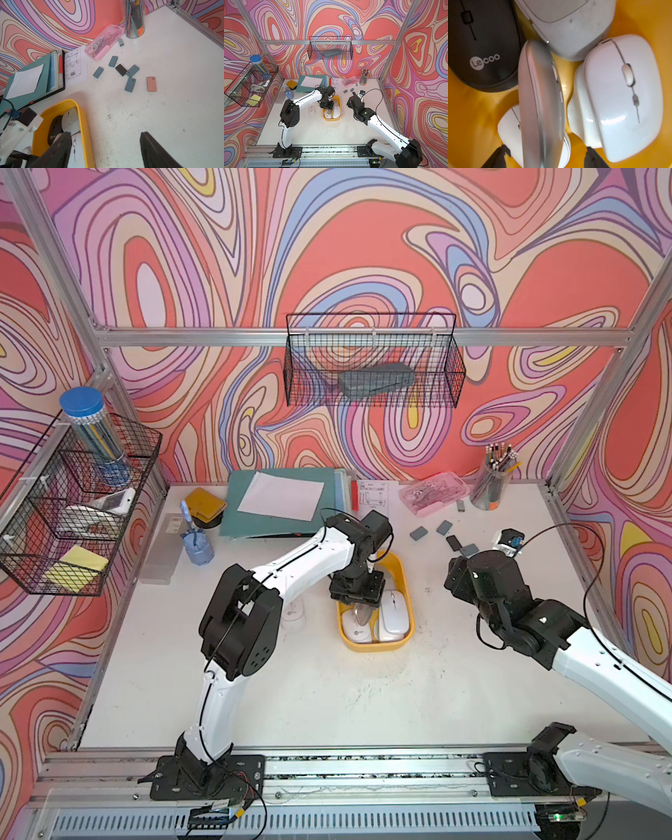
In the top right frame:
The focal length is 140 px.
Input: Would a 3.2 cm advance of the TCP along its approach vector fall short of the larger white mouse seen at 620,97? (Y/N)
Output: N
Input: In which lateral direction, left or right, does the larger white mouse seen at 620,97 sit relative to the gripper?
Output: The answer is right.
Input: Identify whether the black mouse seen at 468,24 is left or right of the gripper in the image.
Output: Left.
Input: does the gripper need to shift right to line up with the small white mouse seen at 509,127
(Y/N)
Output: N
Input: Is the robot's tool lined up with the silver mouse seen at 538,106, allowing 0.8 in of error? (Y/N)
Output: N
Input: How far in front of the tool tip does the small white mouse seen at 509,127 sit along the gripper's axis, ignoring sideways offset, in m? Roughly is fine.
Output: About 0.04 m along the axis.
